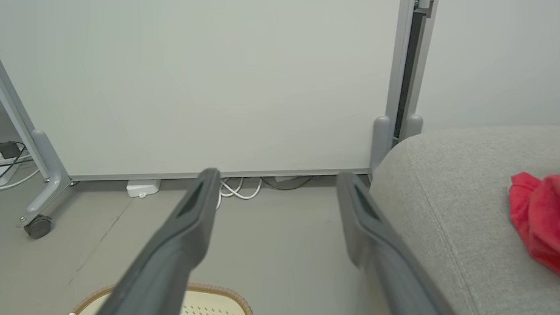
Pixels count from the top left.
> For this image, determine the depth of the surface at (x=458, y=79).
685 mm
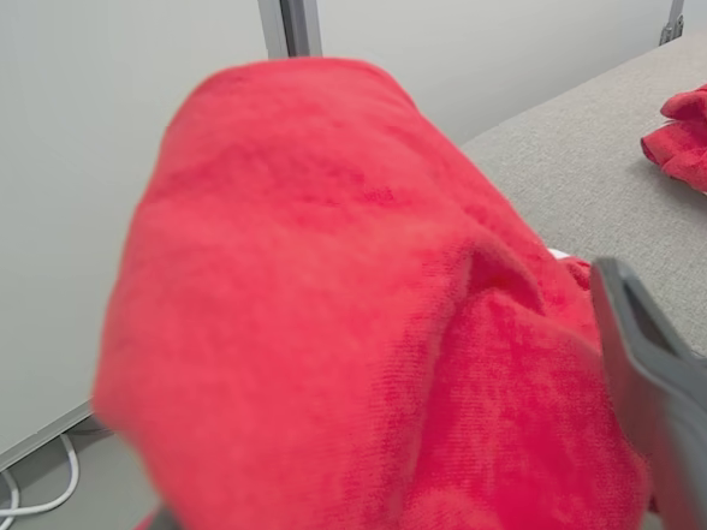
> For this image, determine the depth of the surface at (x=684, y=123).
422 mm
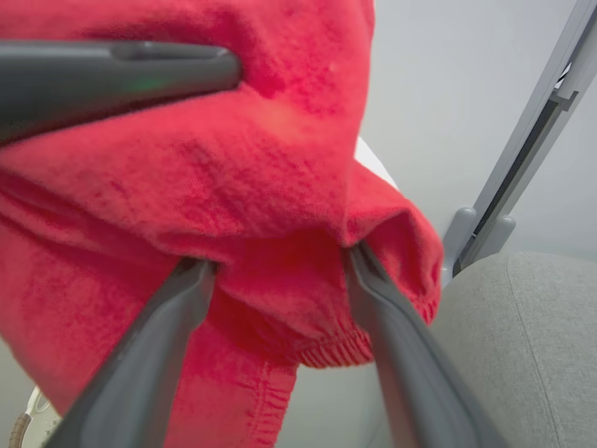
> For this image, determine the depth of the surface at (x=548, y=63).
493 mm
